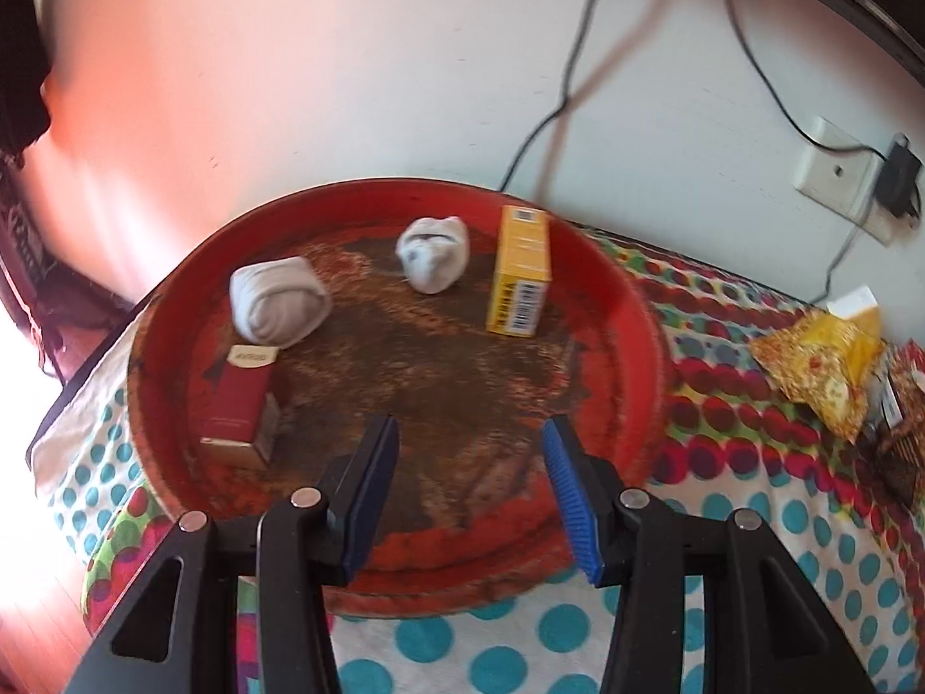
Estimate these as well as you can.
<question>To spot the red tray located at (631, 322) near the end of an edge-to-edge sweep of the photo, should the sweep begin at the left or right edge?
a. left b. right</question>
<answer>a.</answer>
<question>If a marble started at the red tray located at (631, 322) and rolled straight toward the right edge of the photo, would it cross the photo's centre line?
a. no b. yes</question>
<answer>a.</answer>
